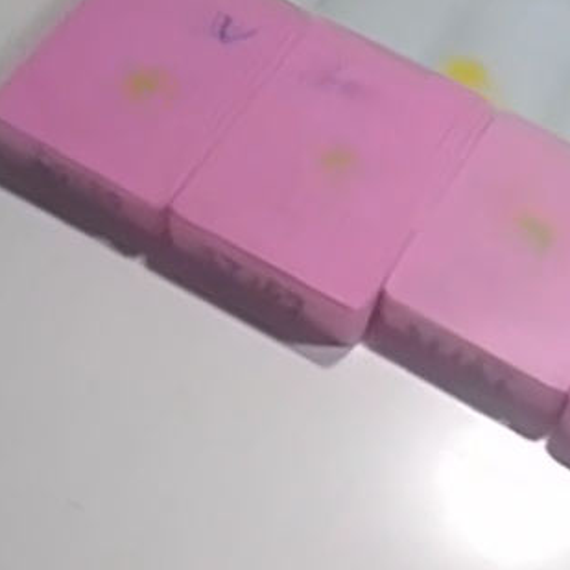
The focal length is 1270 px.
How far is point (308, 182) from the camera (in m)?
0.331
